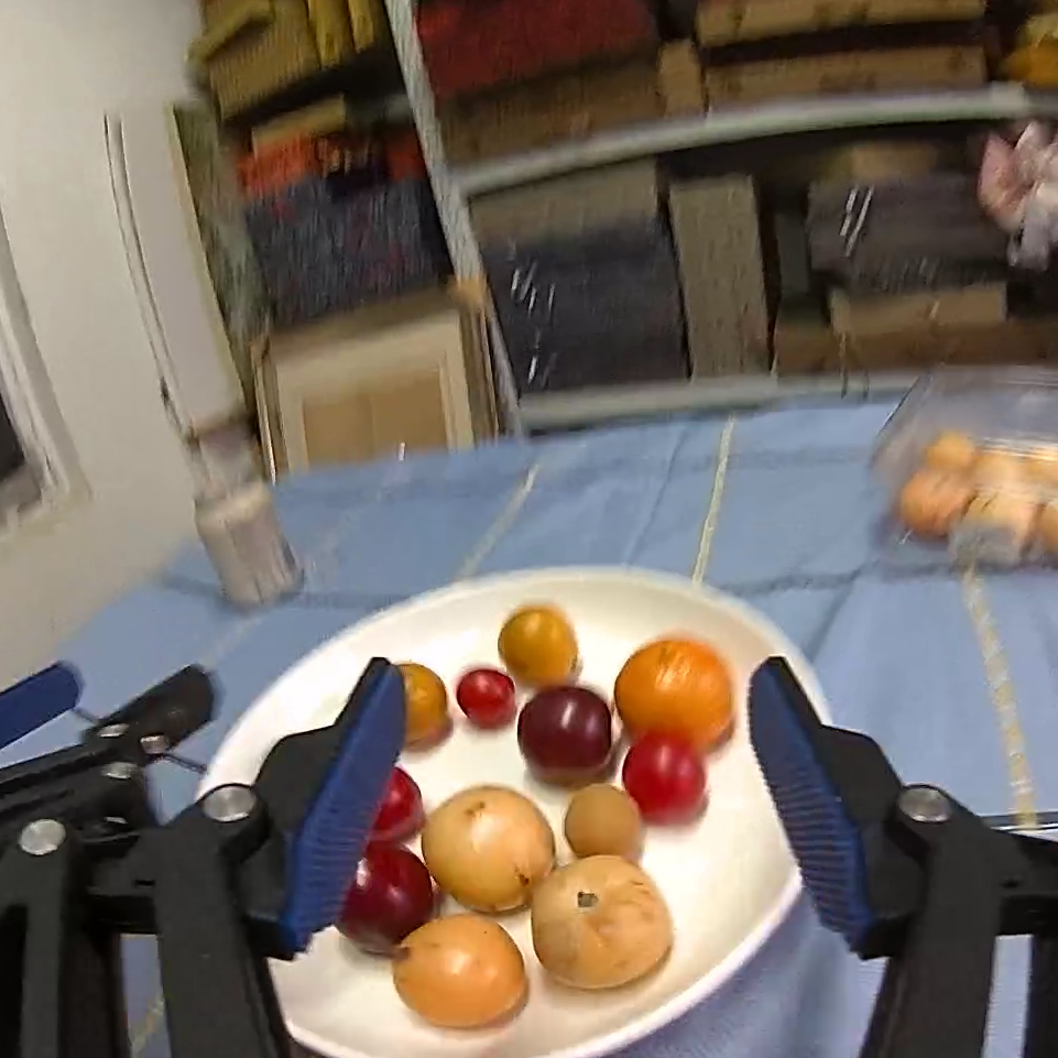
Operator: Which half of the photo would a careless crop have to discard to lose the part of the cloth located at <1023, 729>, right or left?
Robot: right
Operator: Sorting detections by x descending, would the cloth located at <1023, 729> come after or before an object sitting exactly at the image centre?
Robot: before
